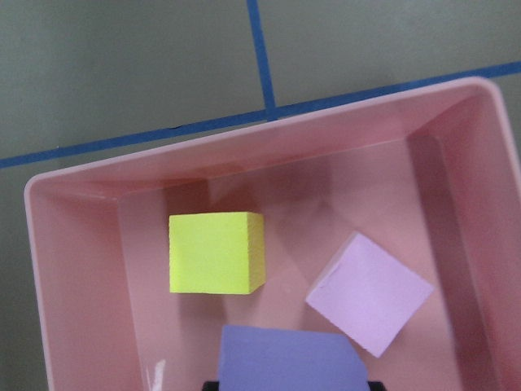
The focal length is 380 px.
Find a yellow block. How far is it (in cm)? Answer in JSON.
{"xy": [216, 248], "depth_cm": 26.0}
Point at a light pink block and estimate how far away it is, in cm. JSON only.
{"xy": [366, 292], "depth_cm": 24.8}
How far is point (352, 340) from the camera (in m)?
0.285
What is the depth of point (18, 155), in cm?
36.9
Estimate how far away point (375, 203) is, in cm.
29.4
